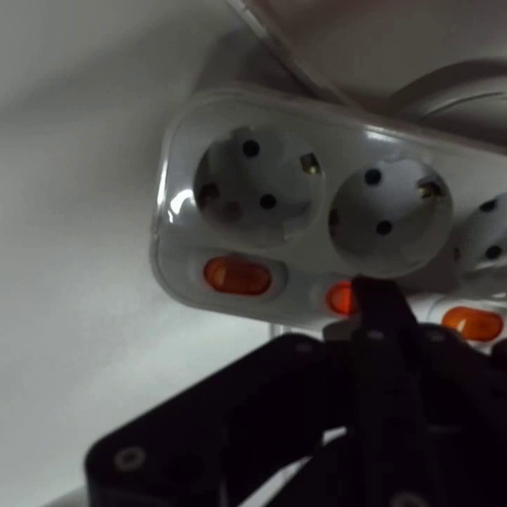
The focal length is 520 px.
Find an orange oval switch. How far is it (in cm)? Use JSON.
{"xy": [476, 322], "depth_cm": 17.5}
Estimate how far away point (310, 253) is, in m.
0.16
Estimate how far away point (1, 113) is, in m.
0.19
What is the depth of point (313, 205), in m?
0.16
